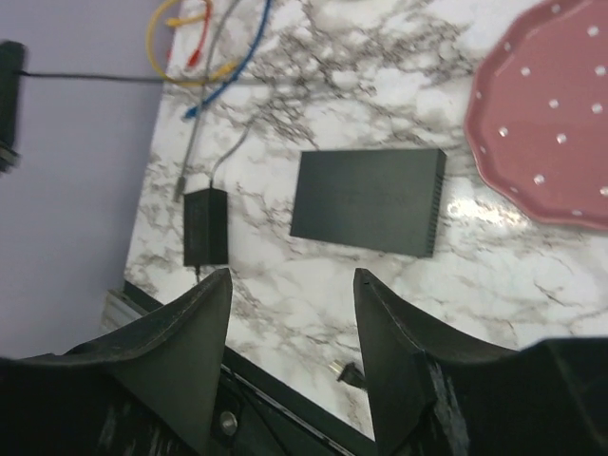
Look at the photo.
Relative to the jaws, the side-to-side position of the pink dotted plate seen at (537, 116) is 7.8 inches to the right.
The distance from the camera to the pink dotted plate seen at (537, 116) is 11.9 inches.
